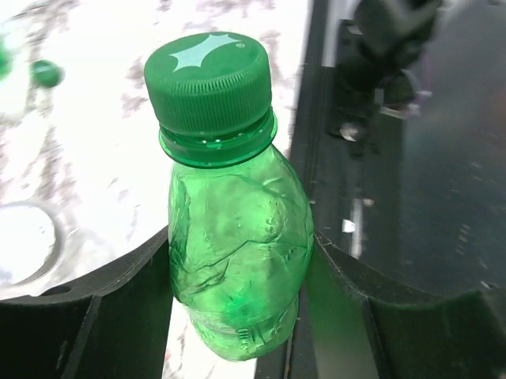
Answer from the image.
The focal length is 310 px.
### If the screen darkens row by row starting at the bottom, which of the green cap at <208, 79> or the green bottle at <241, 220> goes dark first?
The green bottle.

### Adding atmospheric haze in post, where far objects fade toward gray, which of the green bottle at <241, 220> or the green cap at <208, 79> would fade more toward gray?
The green bottle.

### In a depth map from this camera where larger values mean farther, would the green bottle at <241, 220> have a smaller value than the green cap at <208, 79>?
No.

